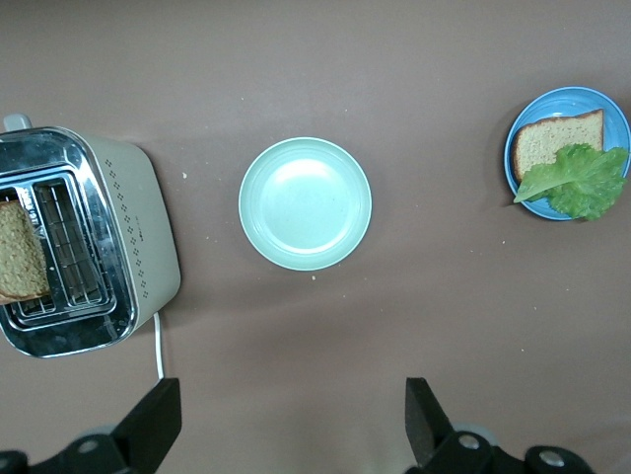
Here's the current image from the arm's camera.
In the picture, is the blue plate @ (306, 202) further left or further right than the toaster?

right

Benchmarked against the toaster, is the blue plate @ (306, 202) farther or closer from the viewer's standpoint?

farther

